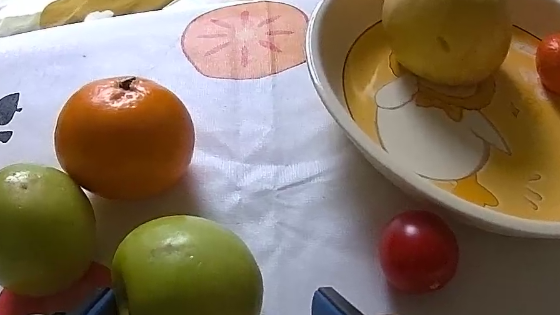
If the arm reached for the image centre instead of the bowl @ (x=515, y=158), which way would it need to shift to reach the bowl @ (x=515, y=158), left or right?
right
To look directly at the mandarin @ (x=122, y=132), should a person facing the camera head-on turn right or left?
right
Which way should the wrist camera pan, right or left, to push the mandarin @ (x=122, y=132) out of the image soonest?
right
